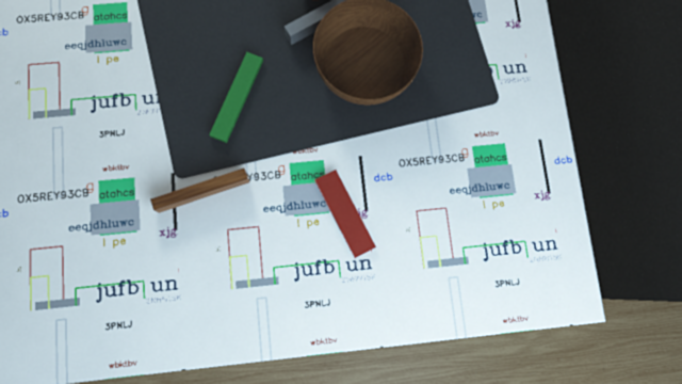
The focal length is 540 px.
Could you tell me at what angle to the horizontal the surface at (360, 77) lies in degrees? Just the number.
0
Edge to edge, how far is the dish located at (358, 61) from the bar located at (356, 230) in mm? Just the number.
74
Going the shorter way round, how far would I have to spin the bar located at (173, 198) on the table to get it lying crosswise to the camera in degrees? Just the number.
20
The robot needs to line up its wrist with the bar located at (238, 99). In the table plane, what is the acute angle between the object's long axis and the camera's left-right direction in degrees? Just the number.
69
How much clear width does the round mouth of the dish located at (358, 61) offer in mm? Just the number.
115
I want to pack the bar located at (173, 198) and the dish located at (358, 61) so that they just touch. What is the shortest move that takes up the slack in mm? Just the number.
124
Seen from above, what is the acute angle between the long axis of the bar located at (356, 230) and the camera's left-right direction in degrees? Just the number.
63
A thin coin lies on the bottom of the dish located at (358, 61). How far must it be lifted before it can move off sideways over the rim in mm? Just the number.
42
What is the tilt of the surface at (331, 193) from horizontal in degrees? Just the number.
0
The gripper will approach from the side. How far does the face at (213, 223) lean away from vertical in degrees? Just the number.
90
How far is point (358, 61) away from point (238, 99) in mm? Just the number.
143
